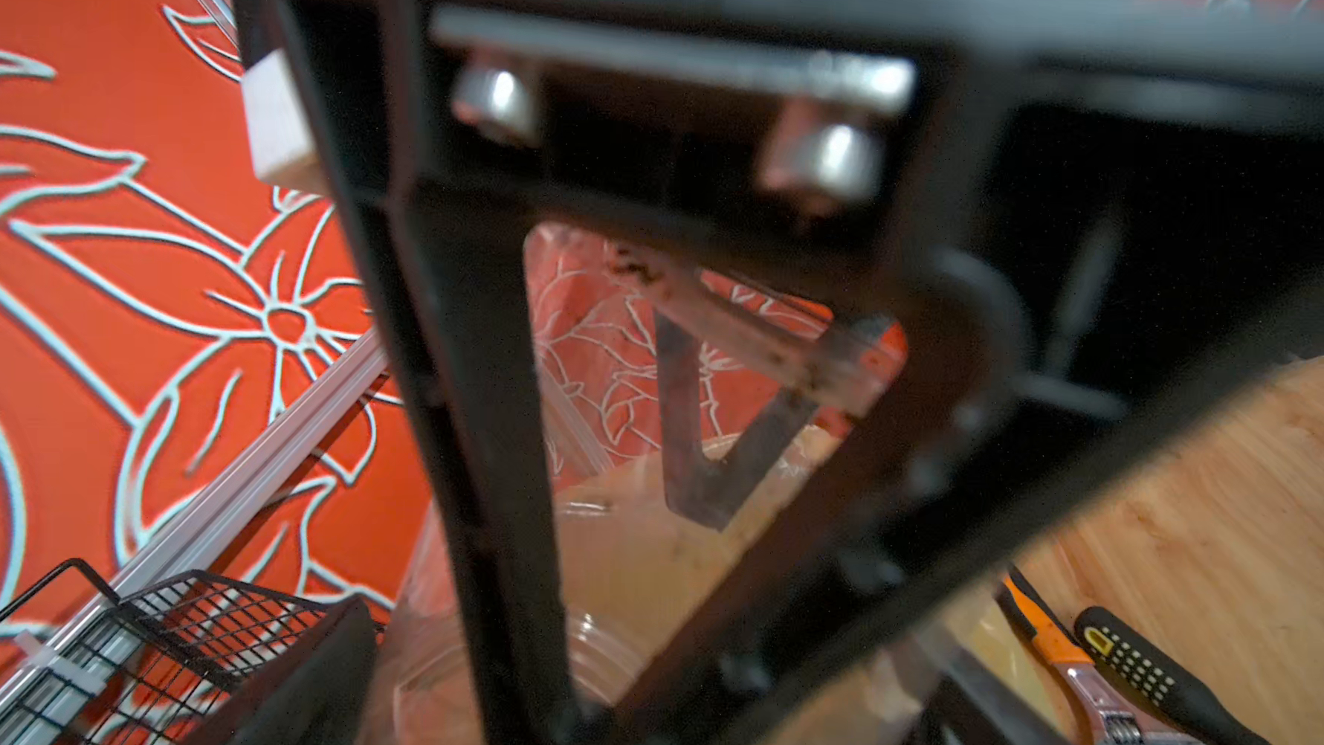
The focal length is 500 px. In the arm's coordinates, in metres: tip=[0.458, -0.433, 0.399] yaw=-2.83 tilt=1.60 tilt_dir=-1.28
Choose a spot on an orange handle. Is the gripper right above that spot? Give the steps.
Orange handle: pixel (1019, 601)
Going straight down, the gripper lands: below the picture
Gap right in the picture: about 0.118 m
Gap up in the picture: about 0.199 m
Picture right, in the arm's axes = (cos(yaw), sin(yaw)) = (cos(-2.83), sin(-2.83)) = (-0.952, -0.307)
Picture up, in the arm's axes = (-sin(yaw), cos(yaw)) = (0.307, -0.952)
Move = gap right * picture right + gap up * picture up = 0.118 * (-0.952, -0.307) + 0.199 * (0.307, -0.952) = (-0.051, -0.226) m
Target = tip + move = (0.458, -0.433) + (-0.051, -0.226) = (0.407, -0.659) m
Length of the move = sqrt((-0.051)^2 + (-0.226)^2) = 0.232 m
Lined up (within 0.02 m)? 0.232 >= 0.02, so no
